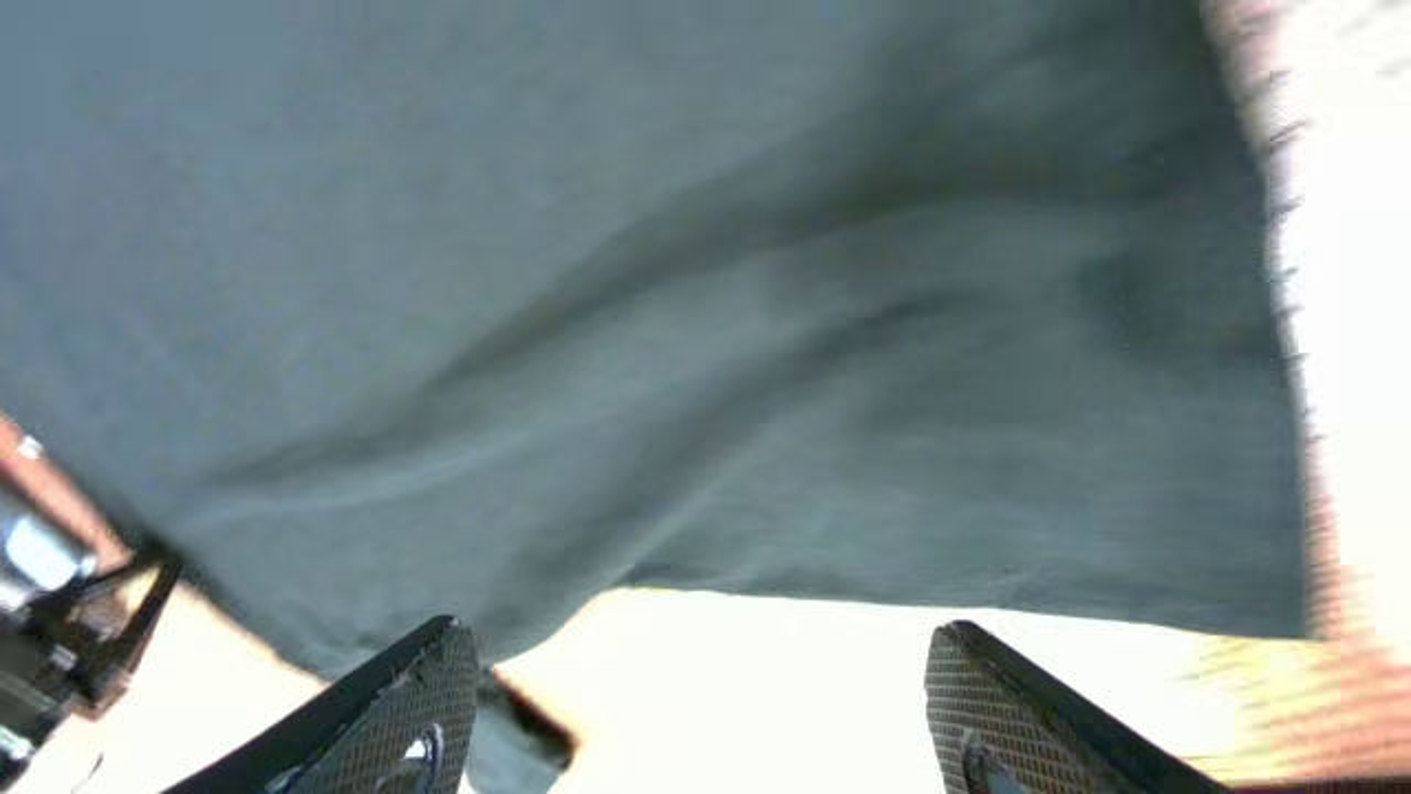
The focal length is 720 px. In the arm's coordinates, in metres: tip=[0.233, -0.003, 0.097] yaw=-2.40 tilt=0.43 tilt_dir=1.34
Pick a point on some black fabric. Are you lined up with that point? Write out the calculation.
Black fabric: at (536, 301)
Where the gripper would land: (860, 280)
Gap right in the picture ≈ -0.096 m
Gap up in the picture ≈ -0.028 m
Picture right, in the arm's axes = (cos(yaw), sin(yaw)) = (cos(-2.40), sin(-2.40)) = (-0.737, -0.675)
Picture up, in the arm's axes = (-sin(yaw), cos(yaw)) = (0.675, -0.737)
Move = gap right × picture right + gap up × picture up = -0.096 × (-0.737, -0.675) + (-0.028) × (0.675, -0.737) = (0.052, 0.085) m
Goal = tip + move = (0.233, -0.003) + (0.052, 0.085) = (0.285, 0.082) m
Distance to move = √(0.052² + 0.085²) = 0.100 m
Lined up (within 0.02 m)? 0.100 ≥ 0.02, so no
